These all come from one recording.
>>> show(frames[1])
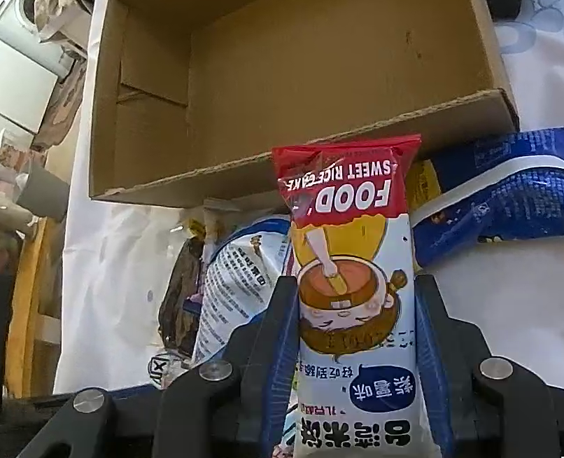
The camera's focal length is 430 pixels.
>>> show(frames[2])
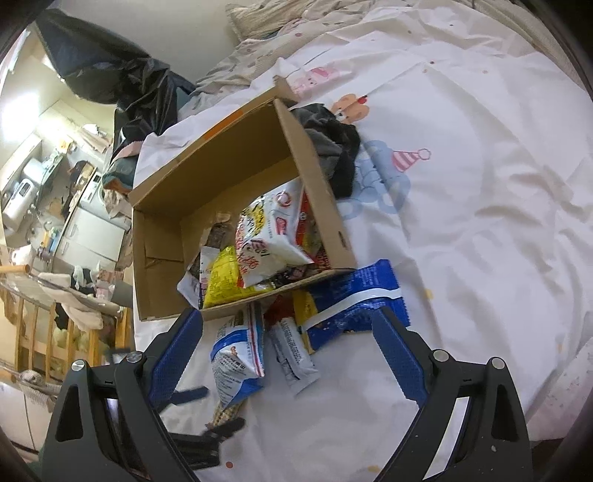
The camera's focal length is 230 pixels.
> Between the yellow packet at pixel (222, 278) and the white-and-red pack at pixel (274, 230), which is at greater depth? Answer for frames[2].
the yellow packet
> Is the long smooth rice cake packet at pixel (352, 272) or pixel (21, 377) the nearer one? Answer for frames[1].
the long smooth rice cake packet at pixel (352, 272)
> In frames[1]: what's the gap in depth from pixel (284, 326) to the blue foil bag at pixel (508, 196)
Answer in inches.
3.2in
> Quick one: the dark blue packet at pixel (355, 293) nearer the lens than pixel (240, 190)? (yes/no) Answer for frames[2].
yes
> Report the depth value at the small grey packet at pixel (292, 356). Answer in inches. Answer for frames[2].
8.3in
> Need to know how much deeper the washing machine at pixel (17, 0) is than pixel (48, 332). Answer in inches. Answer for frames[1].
29.9in
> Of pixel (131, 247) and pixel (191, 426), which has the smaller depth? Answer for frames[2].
pixel (191, 426)
